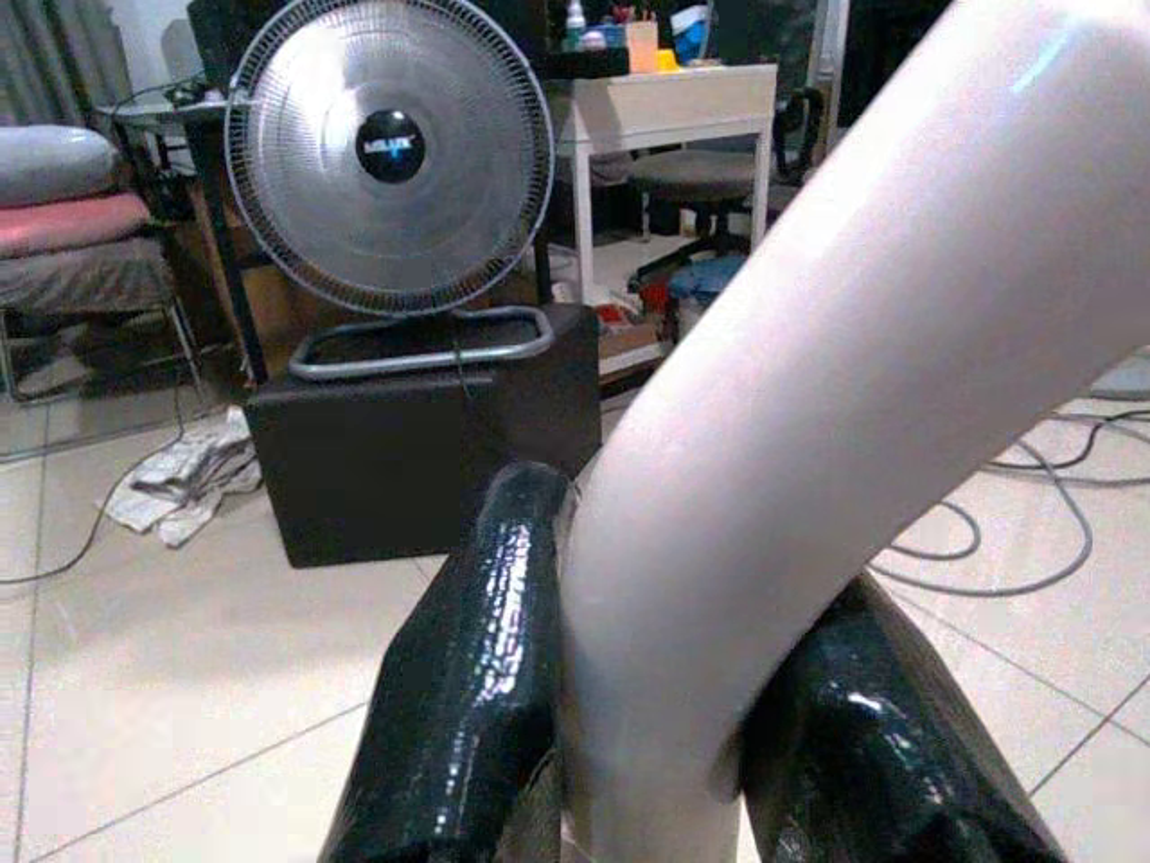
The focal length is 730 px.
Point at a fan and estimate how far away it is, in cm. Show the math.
Position in the image: (392, 153)
Opposite edges: (236, 190), (548, 190)
Size in the image = 548 − 236 = 312 px
True size ≈ 40.5 cm
Depth = focal length × true size ÷ size in the image = 730 × 40.5 ÷ 312 = 94.8 cm
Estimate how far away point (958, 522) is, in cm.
108.1
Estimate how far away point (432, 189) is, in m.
0.947
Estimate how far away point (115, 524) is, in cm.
119.1
